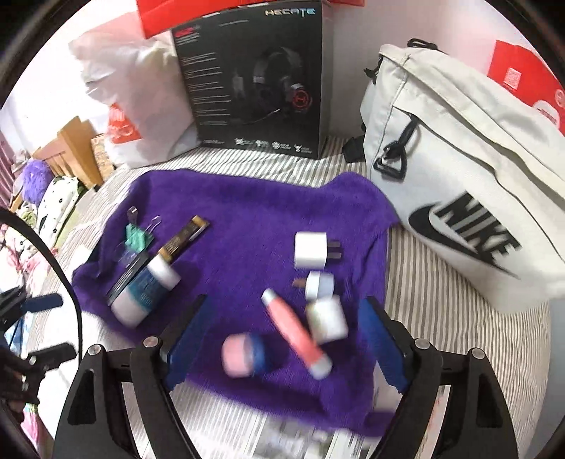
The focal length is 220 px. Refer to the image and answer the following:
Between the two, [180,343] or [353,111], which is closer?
[180,343]

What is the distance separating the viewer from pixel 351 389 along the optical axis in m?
0.127

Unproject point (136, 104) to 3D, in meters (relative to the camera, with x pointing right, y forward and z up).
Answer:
(-0.216, 0.209, 0.194)

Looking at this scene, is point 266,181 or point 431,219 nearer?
point 431,219

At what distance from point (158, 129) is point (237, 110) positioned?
13.7 centimetres

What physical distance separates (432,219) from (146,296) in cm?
28.7

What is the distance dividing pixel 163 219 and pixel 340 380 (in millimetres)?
274

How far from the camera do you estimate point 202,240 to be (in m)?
0.234

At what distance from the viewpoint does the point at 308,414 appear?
0.115m

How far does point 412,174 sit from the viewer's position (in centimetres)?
17.5

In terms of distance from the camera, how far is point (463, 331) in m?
0.160

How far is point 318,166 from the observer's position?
0.303 m

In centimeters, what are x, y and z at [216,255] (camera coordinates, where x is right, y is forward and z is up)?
(-7.5, 22.3, -1.7)

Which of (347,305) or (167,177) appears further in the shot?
(167,177)

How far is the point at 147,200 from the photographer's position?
0.266 metres

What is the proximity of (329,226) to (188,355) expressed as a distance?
18.6cm

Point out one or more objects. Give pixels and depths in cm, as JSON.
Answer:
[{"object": "pink-and-blue cap", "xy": [244, 355], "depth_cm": 15.0}, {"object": "small plug adapter", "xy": [320, 286], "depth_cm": 17.6}, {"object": "white charger cube", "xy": [311, 252], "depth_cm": 19.1}, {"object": "small white box", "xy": [327, 318], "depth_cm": 15.6}, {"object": "pink tube", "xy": [297, 332], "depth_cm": 16.5}]

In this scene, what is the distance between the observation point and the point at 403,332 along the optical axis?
0.075 meters
